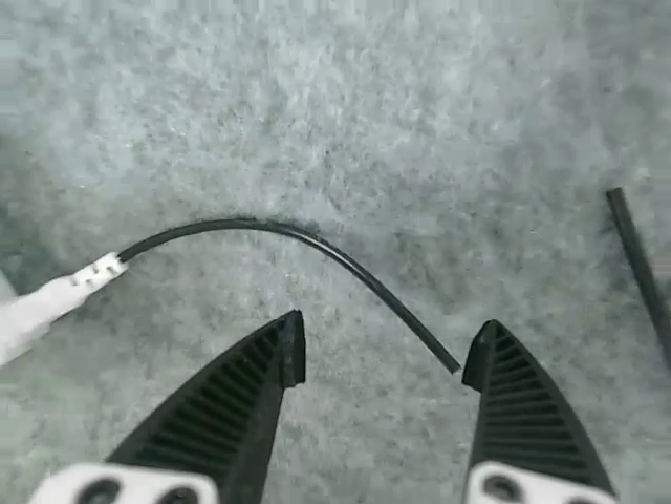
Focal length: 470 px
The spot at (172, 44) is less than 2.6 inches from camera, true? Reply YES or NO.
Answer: NO
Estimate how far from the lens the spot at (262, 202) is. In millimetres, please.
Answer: 154 millimetres
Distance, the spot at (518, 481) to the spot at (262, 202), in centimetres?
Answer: 11.0 centimetres
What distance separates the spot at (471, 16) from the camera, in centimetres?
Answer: 14.4 centimetres
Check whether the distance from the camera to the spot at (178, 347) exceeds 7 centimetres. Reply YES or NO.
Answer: YES
